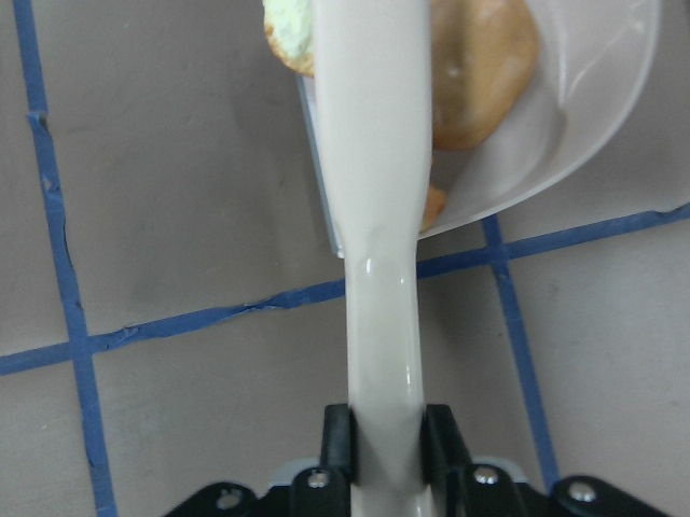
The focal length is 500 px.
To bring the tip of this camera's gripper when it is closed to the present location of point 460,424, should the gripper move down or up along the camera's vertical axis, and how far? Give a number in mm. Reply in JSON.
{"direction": "down", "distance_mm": 34}

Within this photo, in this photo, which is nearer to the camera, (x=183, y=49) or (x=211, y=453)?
(x=211, y=453)

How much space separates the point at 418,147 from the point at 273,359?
0.161m

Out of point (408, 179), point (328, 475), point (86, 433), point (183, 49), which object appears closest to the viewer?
point (328, 475)

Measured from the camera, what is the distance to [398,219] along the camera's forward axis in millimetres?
157

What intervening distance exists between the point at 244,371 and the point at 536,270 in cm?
17.6

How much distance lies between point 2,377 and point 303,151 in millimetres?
203

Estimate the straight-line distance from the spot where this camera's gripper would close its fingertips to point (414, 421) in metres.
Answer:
0.016

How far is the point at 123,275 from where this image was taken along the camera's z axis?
0.274 meters

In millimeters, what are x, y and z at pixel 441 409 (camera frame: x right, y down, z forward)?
(29, 46, 153)

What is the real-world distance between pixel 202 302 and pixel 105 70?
144mm

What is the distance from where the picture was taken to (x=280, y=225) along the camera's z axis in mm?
283

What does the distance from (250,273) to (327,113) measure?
0.453ft

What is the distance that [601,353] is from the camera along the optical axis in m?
0.289

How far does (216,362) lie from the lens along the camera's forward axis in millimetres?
273

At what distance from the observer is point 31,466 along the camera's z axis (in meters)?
0.261

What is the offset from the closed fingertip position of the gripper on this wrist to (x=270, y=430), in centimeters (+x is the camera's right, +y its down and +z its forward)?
(-5.5, 3.5, 11.1)

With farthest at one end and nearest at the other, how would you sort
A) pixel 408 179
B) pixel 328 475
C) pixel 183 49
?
1. pixel 183 49
2. pixel 408 179
3. pixel 328 475

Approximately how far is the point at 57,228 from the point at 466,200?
22.9 cm

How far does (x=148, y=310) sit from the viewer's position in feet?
0.897

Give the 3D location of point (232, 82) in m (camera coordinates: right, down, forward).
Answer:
(-0.066, -0.103, 0.288)

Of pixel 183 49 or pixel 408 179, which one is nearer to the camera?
pixel 408 179

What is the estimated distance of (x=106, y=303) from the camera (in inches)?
10.72

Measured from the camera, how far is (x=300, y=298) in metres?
0.280

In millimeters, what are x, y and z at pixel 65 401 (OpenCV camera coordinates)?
(-150, 75, 266)

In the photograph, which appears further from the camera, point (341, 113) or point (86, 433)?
point (86, 433)

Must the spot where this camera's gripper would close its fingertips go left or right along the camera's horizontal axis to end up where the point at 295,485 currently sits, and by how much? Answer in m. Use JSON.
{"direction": "left", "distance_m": 0.024}
